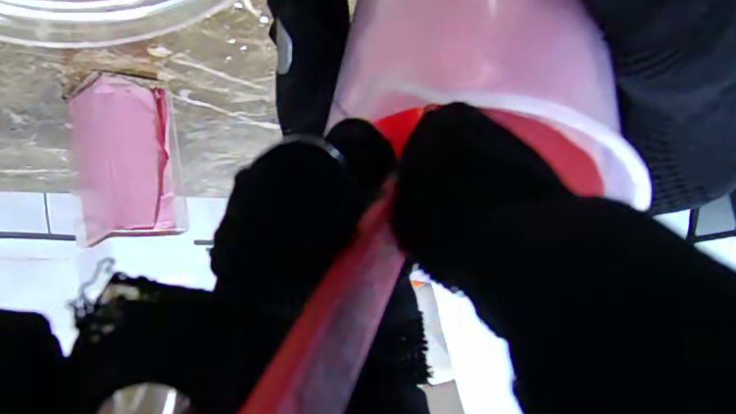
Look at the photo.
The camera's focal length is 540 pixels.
How far is the spot at pixel (x=6, y=65) from where the picture was taken? Use a full sentence. From the viewpoint of this photo, the spot at pixel (x=6, y=65) is 11.0 inches away.
closer to camera: the spot at pixel (x=455, y=135) or the spot at pixel (x=112, y=337)? Use a full sentence. From the camera's viewpoint, the closer of the spot at pixel (x=455, y=135) and the spot at pixel (x=112, y=337) is the spot at pixel (x=112, y=337).
How far off is the spot at pixel (x=116, y=30) from whoever took this picture? Use a full sentence. The spot at pixel (x=116, y=30) sits 10.8 inches from the camera.
Depth reading at the spot at pixel (x=158, y=25)? Use a full sentence. The spot at pixel (x=158, y=25) has a depth from the camera of 11.0 inches.
How much distance separates the camera from the spot at pixel (x=78, y=27)? Use a full sentence. By my estimate, the spot at pixel (x=78, y=27) is 10.4 inches from the camera.
How far are the spot at pixel (x=158, y=25) and the spot at pixel (x=112, y=337) from each other? Use a full sentence. The estimated distance from the spot at pixel (x=112, y=337) to the spot at pixel (x=158, y=25) is 10.2 inches.
